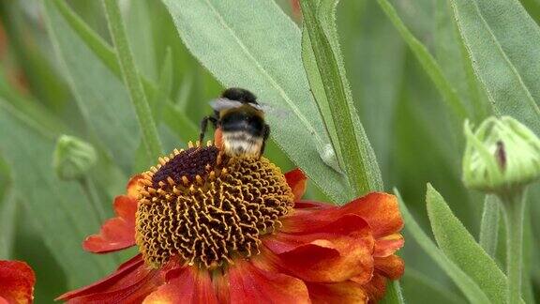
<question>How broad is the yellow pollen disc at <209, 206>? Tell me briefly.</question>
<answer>It measures about 2.2 cm.</answer>
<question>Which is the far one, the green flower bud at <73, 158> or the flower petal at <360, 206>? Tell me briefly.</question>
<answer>The green flower bud.</answer>
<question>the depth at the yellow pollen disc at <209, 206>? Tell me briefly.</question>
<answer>About 22.7 cm from the camera.</answer>
